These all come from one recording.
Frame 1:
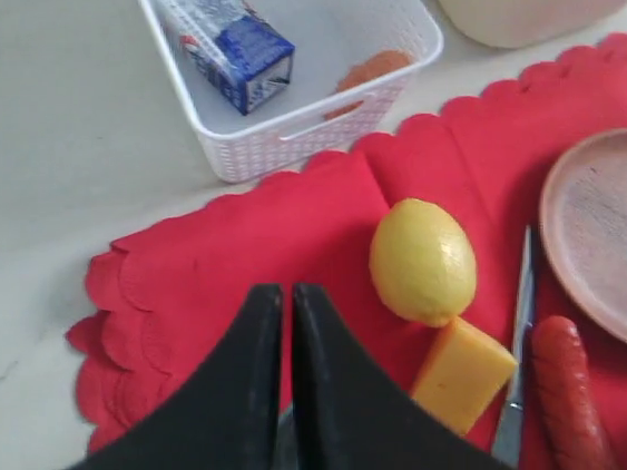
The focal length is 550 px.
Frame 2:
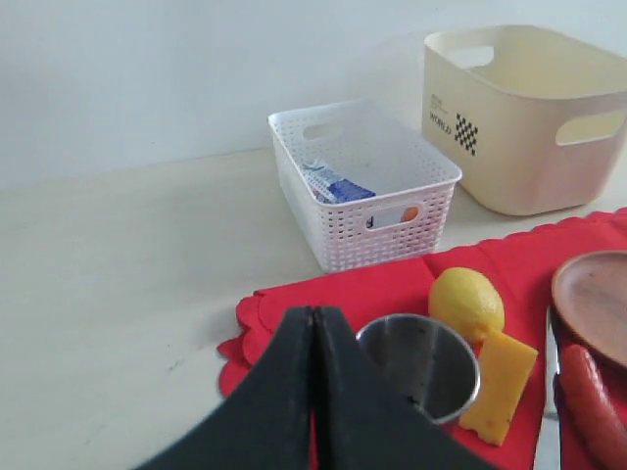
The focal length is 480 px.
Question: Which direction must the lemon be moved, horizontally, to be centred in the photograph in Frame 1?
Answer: left

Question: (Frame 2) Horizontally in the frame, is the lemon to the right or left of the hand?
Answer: right

